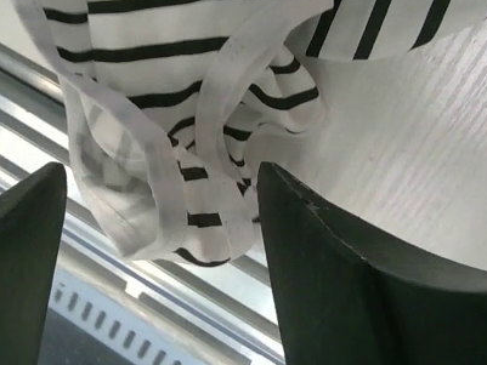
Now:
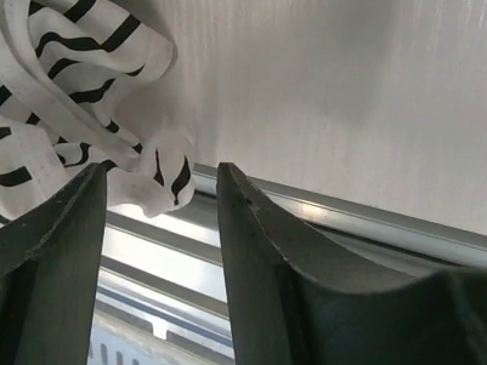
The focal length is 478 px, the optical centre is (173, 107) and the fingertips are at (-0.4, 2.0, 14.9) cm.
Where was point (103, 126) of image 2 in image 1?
[232, 159]
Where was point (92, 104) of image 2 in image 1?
[237, 142]
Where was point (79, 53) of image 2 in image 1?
[268, 109]
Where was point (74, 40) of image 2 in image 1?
[274, 99]
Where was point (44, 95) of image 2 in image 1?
[213, 130]
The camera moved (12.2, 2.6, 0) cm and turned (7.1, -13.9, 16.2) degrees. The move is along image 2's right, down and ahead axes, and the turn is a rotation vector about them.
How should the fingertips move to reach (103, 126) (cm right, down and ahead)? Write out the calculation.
In image 1: (232, 159)
Lens distortion: small
Corrected for the turn = (232, 159) rotated by (-7.1, 13.9, -16.2) degrees = (379, 187)
Disparity in x = 379 - 103 = 276 px
Pixels from centre = 379 - 173 = 206 px
Depth = (focal length * move right - pixels from centre * move ahead) / disparity = (478 * 12.2 - 206 * 0) / 276 = (5831.6 - 0) / 276 = 5831.6 / 276 = 21.1 cm
Right of the camera = (x - centre x) * depth / focal length = (103 - 173) * 21.1 / 478 = -3.1 cm
Down from the camera = (y - centre y) * depth / focal length = (126 - 107) * 21.1 / 478 = 0.8 cm
Offset = (right, down, depth) - fingertips = (-3.1, 0.8, 21.1) - (-0.4, 2.0, 14.9) = (-2.7, -1.2, 6.2) cm
Between the fingers? no
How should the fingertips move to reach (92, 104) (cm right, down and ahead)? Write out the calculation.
In image 1: (237, 142)
Lens distortion: small
Corrected for the turn = (237, 142) rotated by (-7.1, 13.9, -16.2) degrees = (379, 168)
Disparity in x = 379 - 92 = 287 px
Pixels from centre = 379 - 173 = 206 px
Depth = (focal length * move right - pixels from centre * move ahead) / disparity = (478 * 12.2 - 206 * 0) / 287 = (5831.6 - 0) / 287 = 5831.6 / 287 = 20.3 cm
Right of the camera = (x - centre x) * depth / focal length = (92 - 173) * 20.3 / 478 = -3.4 cm
Down from the camera = (y - centre y) * depth / focal length = (104 - 107) * 20.3 / 478 = -0.1 cm
Offset = (right, down, depth) - fingertips = (-3.4, -0.1, 20.3) - (-0.4, 2.0, 14.9) = (-3.0, -2.1, 5.4) cm
Between the fingers? no
